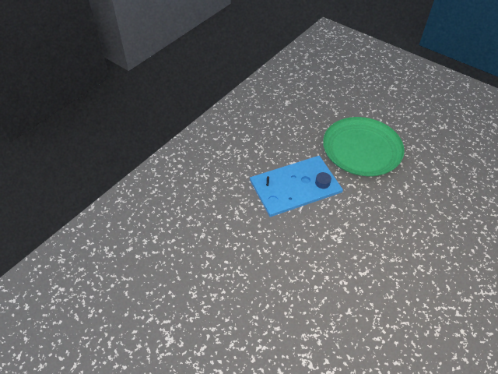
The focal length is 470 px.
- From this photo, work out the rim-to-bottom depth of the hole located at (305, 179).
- 0.8 centimeters
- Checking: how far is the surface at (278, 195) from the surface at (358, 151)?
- 24.4 centimeters
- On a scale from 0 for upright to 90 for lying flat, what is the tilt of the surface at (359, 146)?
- 90 deg
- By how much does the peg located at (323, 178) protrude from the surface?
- 1.7 centimeters
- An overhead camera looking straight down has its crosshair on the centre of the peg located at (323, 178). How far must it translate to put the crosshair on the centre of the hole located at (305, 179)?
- 3.9 centimeters
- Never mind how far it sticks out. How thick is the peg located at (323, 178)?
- 3.4 centimeters
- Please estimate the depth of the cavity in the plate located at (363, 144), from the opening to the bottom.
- 1.8 centimeters
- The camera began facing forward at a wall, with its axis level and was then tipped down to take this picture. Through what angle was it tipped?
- 51 deg
